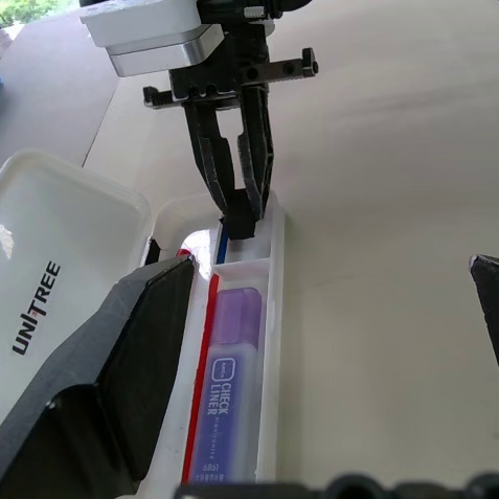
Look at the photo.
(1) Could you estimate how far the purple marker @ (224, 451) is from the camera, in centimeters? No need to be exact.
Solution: 19 centimeters
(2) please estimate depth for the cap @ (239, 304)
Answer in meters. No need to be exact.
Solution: 0.23 meters
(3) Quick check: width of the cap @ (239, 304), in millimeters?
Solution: 25 millimeters
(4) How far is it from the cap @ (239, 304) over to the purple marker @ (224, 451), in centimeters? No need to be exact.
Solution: 7 centimeters
